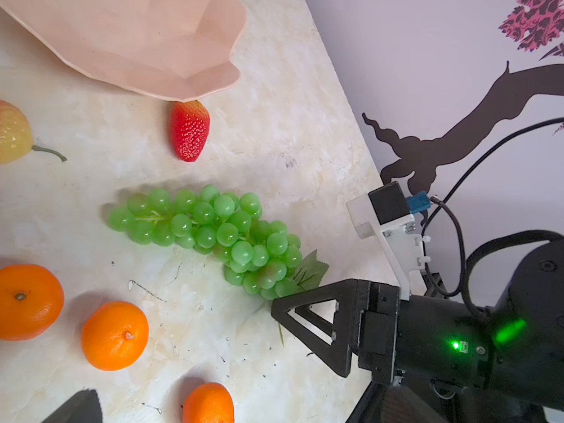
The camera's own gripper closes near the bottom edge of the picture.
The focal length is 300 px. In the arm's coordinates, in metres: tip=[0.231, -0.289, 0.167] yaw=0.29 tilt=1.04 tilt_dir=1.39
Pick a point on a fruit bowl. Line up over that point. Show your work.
Fruit bowl: at (149, 36)
Going straight down, the gripper lands at: (101, 392)
Error right in the picture ~ -0.009 m, after correcting for the viewing angle (in raw pixels, the point is right of the landing spot)
Error up in the picture ~ 0.321 m
Picture right, in the arm's axes = (cos(yaw), sin(yaw)) = (cos(0.29), sin(0.29)) = (0.958, 0.286)
Picture up, in the arm's axes = (-sin(yaw), cos(yaw)) = (-0.286, 0.958)
Move = error right * picture right + error up * picture up = -0.009 * (0.958, 0.286) + 0.321 * (-0.286, 0.958) = (-0.100, 0.305) m
New position = tip + move = (0.231, -0.289) + (-0.100, 0.305) = (0.131, 0.016) m
Distance to move = sqrt((-0.100)**2 + 0.305**2) = 0.321 m
Lined up before the move (within 0.02 m)? 0.321 >= 0.02, so no
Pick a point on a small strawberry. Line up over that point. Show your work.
Small strawberry: at (191, 120)
Going straight down, the gripper lands at: (101, 392)
Error right in the picture ~ 0.035 m
Error up in the picture ~ 0.220 m
Picture right, in the arm's axes = (cos(yaw), sin(yaw)) = (cos(0.29), sin(0.29)) = (0.958, 0.286)
Picture up, in the arm's axes = (-sin(yaw), cos(yaw)) = (-0.286, 0.958)
Move = error right * picture right + error up * picture up = 0.035 * (0.958, 0.286) + 0.220 * (-0.286, 0.958) = (-0.029, 0.221) m
New position = tip + move = (0.231, -0.289) + (-0.029, 0.221) = (0.202, -0.068) m
Distance to move = sqrt((-0.029)**2 + 0.221**2) = 0.223 m
Lined up before the move (within 0.02 m)? 0.223 >= 0.02, so no
